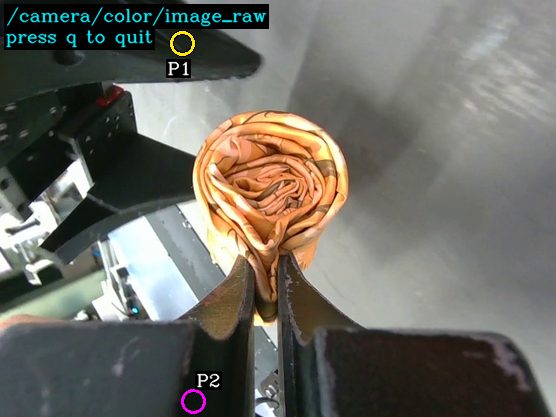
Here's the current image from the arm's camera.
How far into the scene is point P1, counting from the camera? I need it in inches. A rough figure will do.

6 in.

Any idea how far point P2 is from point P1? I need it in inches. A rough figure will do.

6 in.

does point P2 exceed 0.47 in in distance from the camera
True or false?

True.

